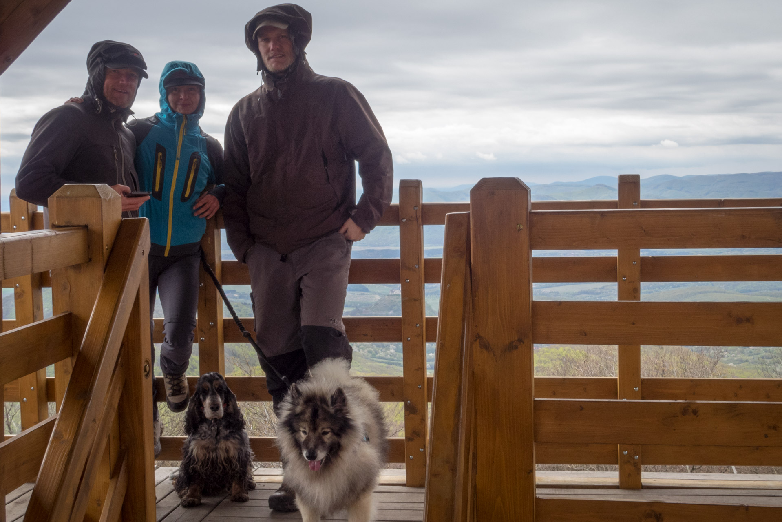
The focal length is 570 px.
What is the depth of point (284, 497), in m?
2.887
